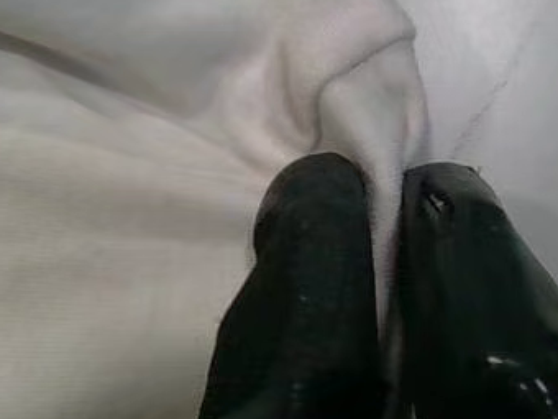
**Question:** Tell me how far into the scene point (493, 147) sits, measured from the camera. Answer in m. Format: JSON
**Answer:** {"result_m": 0.100}

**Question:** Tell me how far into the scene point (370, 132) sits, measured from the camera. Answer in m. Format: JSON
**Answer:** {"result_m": 0.096}

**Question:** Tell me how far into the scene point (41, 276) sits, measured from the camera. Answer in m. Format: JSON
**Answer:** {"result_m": 0.089}

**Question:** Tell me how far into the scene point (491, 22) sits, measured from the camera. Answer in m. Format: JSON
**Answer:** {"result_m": 0.115}

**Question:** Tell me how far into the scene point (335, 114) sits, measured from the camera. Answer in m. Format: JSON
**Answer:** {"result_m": 0.098}

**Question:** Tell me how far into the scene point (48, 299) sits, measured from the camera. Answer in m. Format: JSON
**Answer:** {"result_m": 0.086}

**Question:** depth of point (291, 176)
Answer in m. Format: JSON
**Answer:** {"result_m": 0.085}

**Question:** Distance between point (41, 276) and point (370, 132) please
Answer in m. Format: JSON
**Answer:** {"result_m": 0.048}

